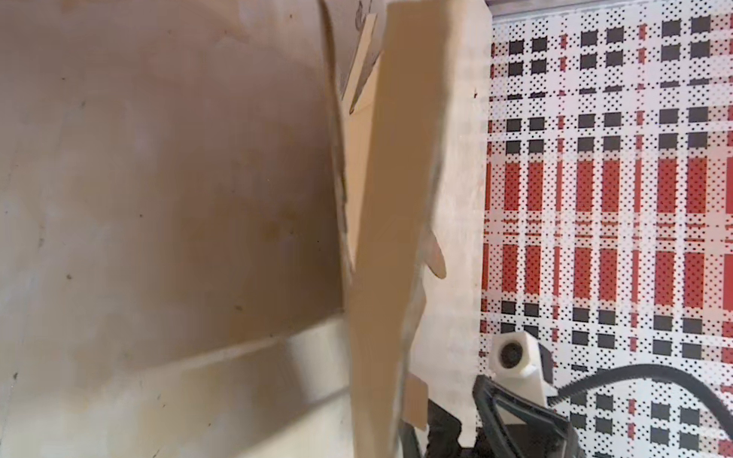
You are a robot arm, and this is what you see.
Q: In terms of distance from the camera, does the point at <166, 163> exceed the point at <253, 129>? Write 1 for yes and 0 for no.
A: 0
Q: In terms of distance from the camera, does the point at <458, 218> exceed the point at <168, 148>? Write 1 for yes and 0 for no.
A: 1
Q: In terms of distance from the camera, does the point at <226, 134> exceed the point at <138, 15>? Write 1 for yes and 0 for no.
A: 1
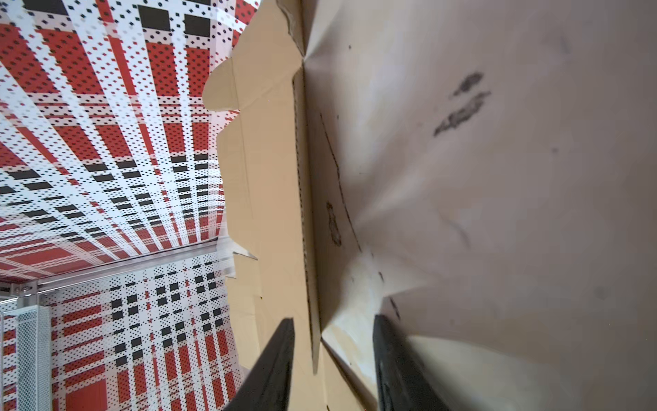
Q: In terms of distance from the camera, does the point at <81, 388> exceed the point at <341, 244>? Write 1 for yes and 0 for no.
A: 1
Q: In terms of distance from the camera, does the point at <217, 32> exceed the point at <343, 128>? Write 1 for yes and 0 for no.
A: 1
Q: In terms of distance from the camera, does the point at <422, 144> exceed the point at <172, 183>? Write 1 for yes and 0 for no.
A: 0
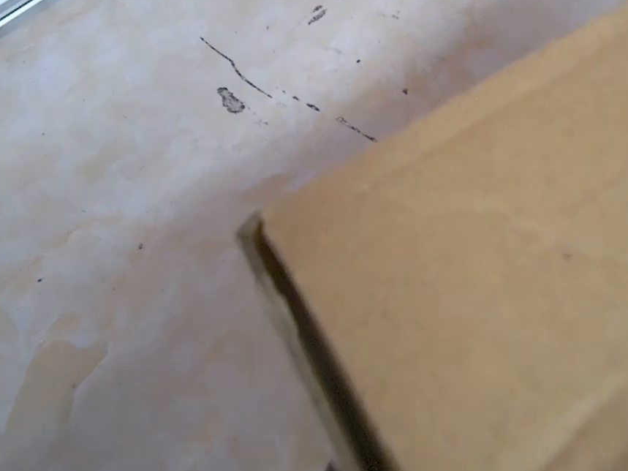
Q: In terms of distance from the camera, does the point at <79, 393> exceed the point at <124, 4>? Write 1 for yes and 0 for no.
A: 0
Q: In terms of distance from the camera, does the point at <346, 110> exceed the point at <68, 21>? Write 1 for yes and 0 for no.
A: 0
Q: In terms of distance from the camera, does the point at <14, 91> exceed the point at <507, 204>? Write 1 for yes and 0 for no.
A: 1
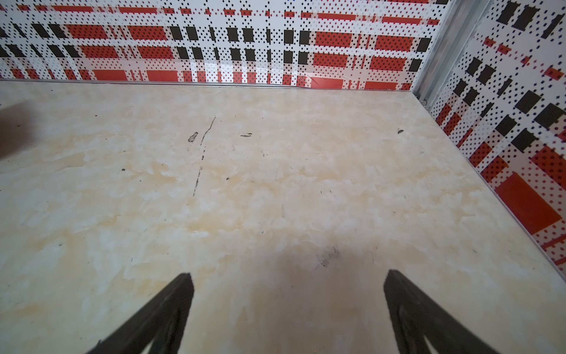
Q: In terms of distance from the camera, does the point at <312, 208> exceed the point at <466, 109>? Write 1 for yes and 0 for no.
A: 0
Q: In terms of distance from the camera, does the point at <510, 201> exceed the point at <388, 191>? Write 1 for yes and 0 for no.
A: 1
Q: In terms of distance from the camera, does the point at <320, 307> exceed the point at <137, 72>? Write 1 for yes and 0 for no.
A: 0
